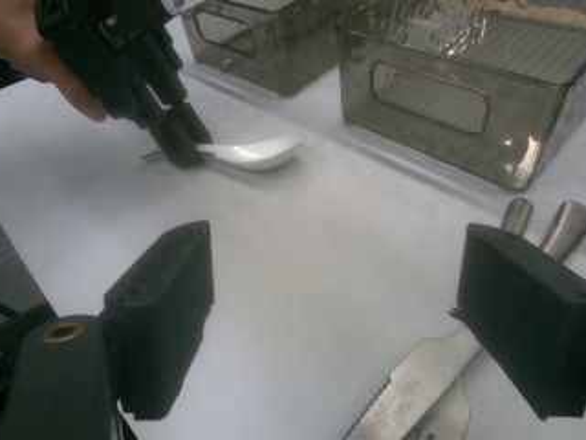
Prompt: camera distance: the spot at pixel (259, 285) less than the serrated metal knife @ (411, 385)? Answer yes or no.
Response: No

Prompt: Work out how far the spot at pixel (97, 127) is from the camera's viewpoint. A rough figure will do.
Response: About 37 cm

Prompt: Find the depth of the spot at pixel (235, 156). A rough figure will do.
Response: About 29 cm

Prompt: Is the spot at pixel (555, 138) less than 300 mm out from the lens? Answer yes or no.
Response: Yes

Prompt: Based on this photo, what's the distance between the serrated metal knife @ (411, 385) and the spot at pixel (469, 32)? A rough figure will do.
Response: About 38 cm

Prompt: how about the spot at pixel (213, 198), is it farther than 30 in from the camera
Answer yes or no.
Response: No

